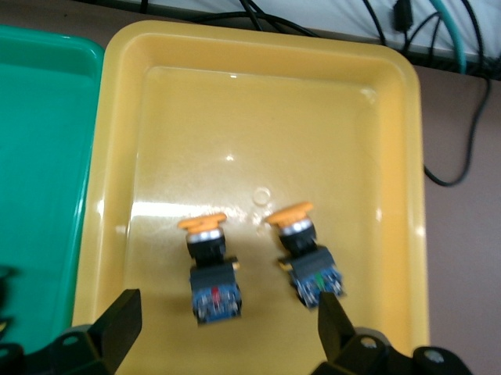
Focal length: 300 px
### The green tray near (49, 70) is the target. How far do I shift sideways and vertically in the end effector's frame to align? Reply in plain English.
It's 16.3 centimetres left and 15.0 centimetres up.

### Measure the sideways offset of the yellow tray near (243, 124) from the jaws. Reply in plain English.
Approximately 0.3 centimetres right.

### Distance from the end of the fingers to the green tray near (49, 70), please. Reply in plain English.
24.9 centimetres, roughly.

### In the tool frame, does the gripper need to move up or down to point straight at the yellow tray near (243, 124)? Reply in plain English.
It's up in the gripper's frame.

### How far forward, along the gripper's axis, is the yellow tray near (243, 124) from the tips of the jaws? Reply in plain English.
About 12.1 centimetres, forward only.

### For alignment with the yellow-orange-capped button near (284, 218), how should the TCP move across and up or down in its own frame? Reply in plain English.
Move 3.7 centimetres right and 2.7 centimetres up.

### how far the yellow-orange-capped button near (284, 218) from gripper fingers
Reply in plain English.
I estimate 9.1 centimetres.

